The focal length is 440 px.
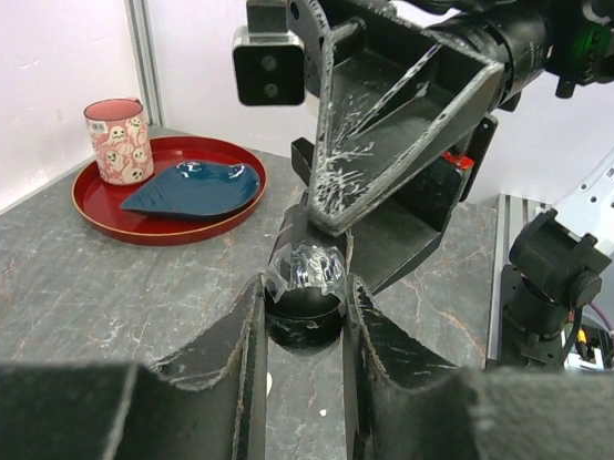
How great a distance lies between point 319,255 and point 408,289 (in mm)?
471

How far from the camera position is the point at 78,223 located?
2.109ft

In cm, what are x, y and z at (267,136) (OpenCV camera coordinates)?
(-7.9, -18.8, 87.7)

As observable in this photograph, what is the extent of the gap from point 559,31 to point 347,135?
17.2 centimetres

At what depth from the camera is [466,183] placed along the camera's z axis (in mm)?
193

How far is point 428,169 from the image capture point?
0.643 feet

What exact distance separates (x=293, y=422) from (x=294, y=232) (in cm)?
34.2

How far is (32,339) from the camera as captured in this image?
478 mm

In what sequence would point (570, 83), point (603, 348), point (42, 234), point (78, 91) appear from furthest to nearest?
point (78, 91) > point (42, 234) > point (603, 348) > point (570, 83)

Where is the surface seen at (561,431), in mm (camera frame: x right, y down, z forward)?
(18, 15, 31)

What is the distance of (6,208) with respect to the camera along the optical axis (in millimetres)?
669

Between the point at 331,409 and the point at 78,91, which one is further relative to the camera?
the point at 78,91

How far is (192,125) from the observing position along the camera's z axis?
0.936 m

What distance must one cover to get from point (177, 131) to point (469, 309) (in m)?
0.675

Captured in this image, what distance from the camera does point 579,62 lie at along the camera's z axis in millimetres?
236

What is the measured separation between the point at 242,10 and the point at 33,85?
36.2 cm

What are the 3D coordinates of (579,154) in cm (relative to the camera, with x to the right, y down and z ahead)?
(44.1, -12.2, 69.0)

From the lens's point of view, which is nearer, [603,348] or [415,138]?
[415,138]

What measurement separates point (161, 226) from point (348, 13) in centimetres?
51.8

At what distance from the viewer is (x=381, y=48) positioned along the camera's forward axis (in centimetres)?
17.4

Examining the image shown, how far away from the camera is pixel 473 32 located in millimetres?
202

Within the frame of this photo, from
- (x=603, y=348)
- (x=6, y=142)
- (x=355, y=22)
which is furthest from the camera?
(x=6, y=142)
